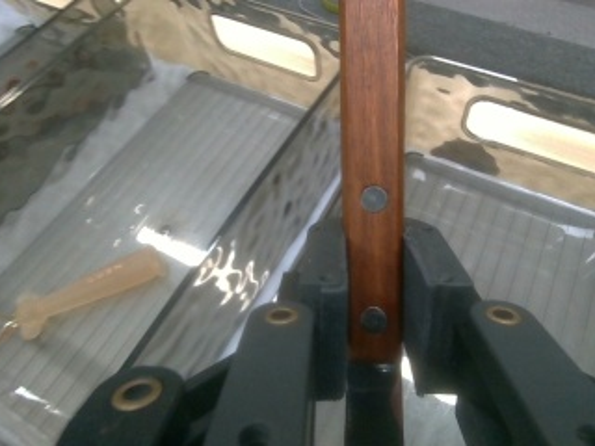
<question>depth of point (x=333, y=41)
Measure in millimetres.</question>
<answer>about 232 millimetres</answer>
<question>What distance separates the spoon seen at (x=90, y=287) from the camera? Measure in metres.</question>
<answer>about 0.234 metres</answer>
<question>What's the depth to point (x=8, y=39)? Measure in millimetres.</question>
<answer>about 383 millimetres</answer>
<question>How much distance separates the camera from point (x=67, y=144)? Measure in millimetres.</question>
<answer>about 282 millimetres</answer>
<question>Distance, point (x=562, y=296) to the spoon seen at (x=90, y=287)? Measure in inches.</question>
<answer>about 10.3 inches</answer>
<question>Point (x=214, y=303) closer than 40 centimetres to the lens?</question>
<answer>yes</answer>
